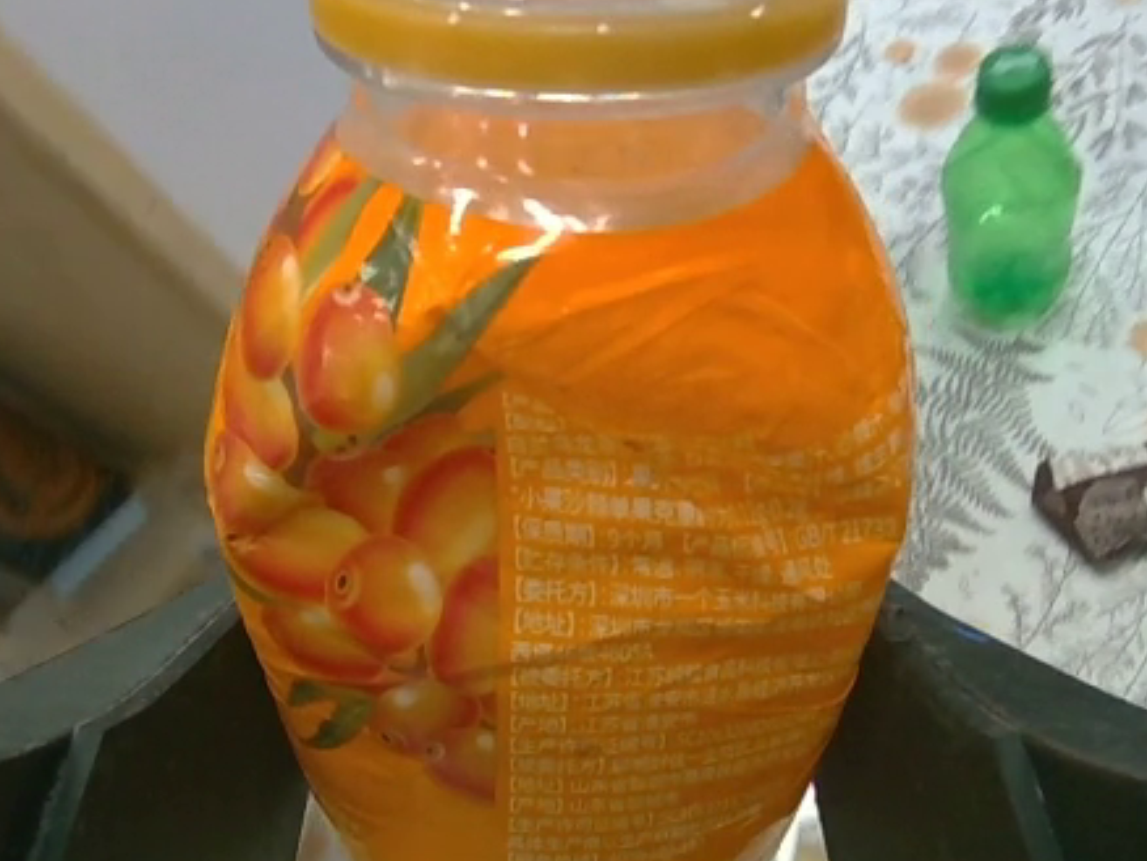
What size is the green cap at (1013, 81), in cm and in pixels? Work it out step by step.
Real span ≈ 3.2 cm
Edges: (1013, 45), (1013, 121)
Span in pixels = 121 − 45 = 76 px
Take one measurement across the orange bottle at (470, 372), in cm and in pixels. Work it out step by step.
Real span ≈ 5.7 cm
Edges: (221, 372), (907, 372)
Span in pixels = 907 − 221 = 686 px
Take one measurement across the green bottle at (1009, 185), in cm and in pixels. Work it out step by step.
Real span ≈ 5.9 cm
Edges: (944, 185), (1080, 185)
Span in pixels = 1080 − 944 = 136 px
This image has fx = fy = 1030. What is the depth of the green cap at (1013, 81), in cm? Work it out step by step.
Distance = focal length × real span / span in pixels = 1030 × 3.2 / 76 = 43.4 cm
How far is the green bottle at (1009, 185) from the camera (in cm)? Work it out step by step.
Distance = focal length × real span / span in pixels = 1030 × 5.9 / 136 = 44.7 cm
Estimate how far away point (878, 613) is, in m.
0.107
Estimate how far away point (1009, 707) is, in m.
0.082
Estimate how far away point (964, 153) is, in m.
0.469
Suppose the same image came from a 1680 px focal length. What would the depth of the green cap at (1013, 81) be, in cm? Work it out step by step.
Distance = focal length × real span / span in pixels = 1680 × 3.2 / 76 = 70.7 cm
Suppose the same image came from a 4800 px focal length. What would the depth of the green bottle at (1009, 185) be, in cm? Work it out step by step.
Distance = focal length × real span / span in pixels = 4800 × 5.9 / 136 = 208.2 cm
